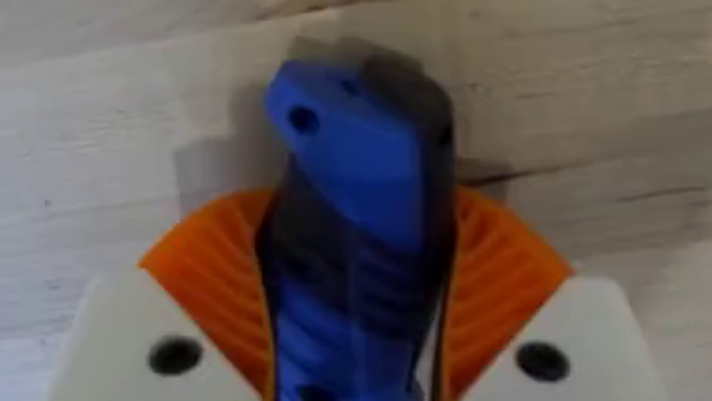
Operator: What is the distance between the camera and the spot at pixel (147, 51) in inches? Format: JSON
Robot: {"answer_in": 6.9}
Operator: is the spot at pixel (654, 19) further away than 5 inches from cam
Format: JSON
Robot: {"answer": true}
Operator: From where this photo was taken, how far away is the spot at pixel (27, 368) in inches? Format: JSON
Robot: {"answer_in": 9.5}
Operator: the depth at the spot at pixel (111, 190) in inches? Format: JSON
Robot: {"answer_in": 7.9}
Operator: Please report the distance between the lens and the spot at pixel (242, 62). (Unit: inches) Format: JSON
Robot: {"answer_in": 7.0}
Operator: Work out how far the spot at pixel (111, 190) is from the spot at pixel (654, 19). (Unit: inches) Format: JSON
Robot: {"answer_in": 6.2}
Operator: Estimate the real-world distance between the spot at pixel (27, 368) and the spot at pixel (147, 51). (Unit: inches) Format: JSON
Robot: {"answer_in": 5.2}
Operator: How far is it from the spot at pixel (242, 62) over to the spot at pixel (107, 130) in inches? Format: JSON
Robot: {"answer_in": 1.7}
